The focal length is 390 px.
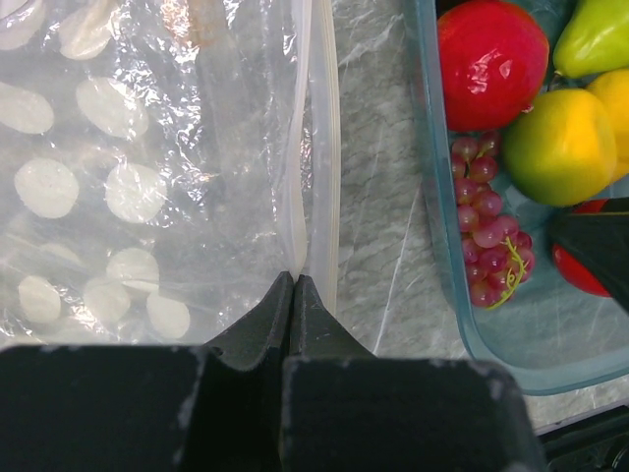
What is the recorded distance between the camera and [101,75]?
221 mm

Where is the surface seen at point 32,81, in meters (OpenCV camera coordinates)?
(-0.159, -0.089, 0.216)

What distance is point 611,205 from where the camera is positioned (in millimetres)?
245

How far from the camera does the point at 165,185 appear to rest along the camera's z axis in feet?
0.777

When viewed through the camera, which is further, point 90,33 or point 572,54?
point 572,54

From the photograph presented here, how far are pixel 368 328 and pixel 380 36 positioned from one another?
21.5 centimetres

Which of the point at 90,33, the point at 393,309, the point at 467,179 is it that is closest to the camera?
the point at 90,33

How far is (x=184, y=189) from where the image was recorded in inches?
9.38

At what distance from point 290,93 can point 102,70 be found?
11.0 centimetres

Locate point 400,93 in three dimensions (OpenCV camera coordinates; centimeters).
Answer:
(6.3, -10.4, 27.6)

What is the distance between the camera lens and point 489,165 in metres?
0.268

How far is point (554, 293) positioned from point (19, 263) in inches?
16.29

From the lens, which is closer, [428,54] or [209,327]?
[428,54]

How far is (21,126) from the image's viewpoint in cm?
21.9

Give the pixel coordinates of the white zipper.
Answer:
(323, 147)

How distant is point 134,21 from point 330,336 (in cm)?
22.4

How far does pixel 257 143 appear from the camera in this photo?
0.231 meters

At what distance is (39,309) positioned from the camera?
24.0 cm

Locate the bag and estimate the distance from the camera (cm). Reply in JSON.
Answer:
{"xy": [148, 147], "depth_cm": 23.2}
